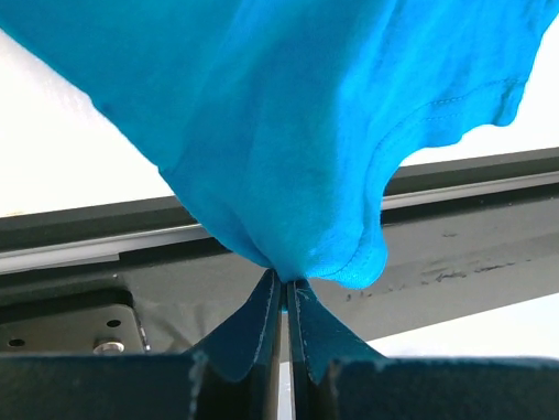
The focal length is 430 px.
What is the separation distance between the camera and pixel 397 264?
0.823ft

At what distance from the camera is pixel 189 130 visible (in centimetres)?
13.8

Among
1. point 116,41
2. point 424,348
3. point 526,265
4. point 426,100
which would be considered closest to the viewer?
point 116,41

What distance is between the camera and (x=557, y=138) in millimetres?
213

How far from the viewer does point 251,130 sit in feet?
0.455

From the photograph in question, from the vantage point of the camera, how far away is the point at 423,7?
0.135 metres

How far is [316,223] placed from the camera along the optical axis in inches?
5.44

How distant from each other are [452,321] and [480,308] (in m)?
0.024

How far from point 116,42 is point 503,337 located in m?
0.450

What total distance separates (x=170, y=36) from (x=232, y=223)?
6.0 cm

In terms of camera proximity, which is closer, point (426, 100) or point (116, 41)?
point (116, 41)

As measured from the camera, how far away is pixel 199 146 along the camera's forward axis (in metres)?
0.141

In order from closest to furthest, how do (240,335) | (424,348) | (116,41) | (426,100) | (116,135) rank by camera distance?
1. (240,335)
2. (116,41)
3. (116,135)
4. (426,100)
5. (424,348)

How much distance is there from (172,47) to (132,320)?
13.3 centimetres

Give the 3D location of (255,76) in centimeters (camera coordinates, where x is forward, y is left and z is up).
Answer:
(13.3, 0.7, 4.0)

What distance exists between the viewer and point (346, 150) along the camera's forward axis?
0.146 m

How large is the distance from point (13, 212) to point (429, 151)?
166 mm

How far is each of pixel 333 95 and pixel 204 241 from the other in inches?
3.82

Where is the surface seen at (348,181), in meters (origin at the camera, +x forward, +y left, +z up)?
(0.148, -0.024, 0.010)

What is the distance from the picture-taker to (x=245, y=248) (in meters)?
0.147

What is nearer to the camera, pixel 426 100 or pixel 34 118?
pixel 34 118

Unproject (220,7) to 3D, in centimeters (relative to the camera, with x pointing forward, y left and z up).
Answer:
(11.6, 1.6, 5.4)

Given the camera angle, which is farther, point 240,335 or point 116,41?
point 116,41
